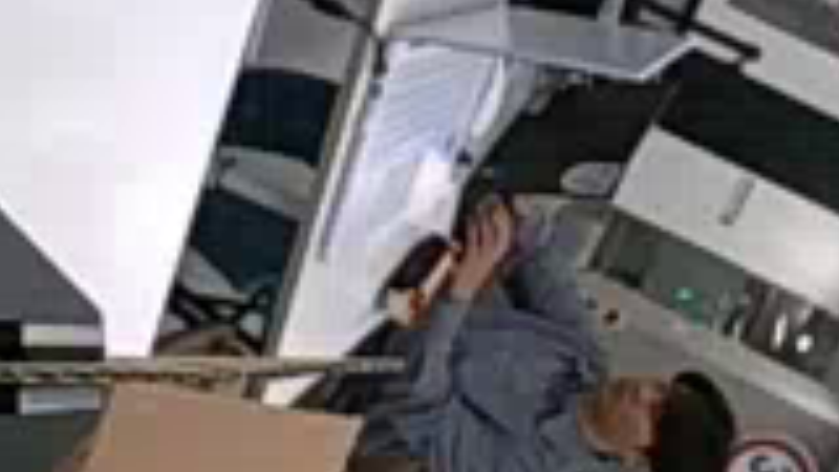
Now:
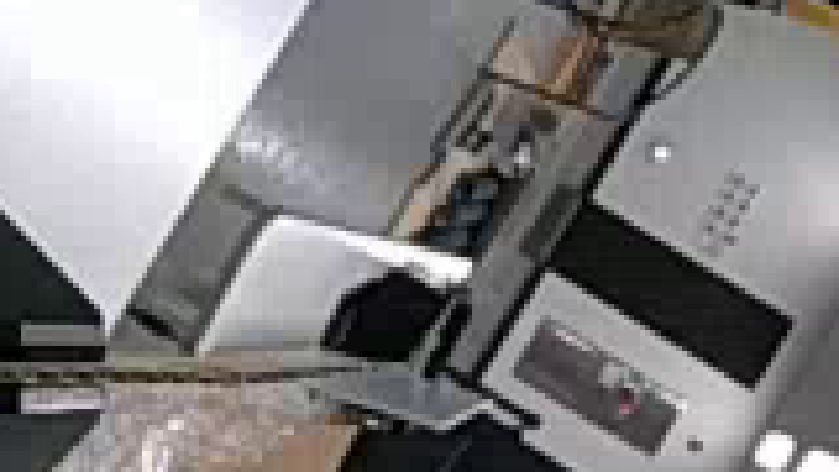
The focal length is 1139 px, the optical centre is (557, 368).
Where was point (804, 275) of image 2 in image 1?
out of view
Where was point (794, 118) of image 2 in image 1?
out of view
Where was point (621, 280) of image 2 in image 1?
out of view
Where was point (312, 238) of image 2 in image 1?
out of view
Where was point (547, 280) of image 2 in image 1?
out of view
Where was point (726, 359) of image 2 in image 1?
out of view
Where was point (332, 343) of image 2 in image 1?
out of view
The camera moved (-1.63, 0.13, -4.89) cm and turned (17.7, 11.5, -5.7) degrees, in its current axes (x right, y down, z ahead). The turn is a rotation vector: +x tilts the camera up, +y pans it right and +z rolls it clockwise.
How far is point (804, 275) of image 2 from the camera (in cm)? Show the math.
Same point in image 1: out of view, so can't triangulate
Depth ≈ 1045.9 cm
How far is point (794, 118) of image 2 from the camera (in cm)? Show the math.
Same point in image 1: out of view, so can't triangulate
Depth ≈ 1049.9 cm
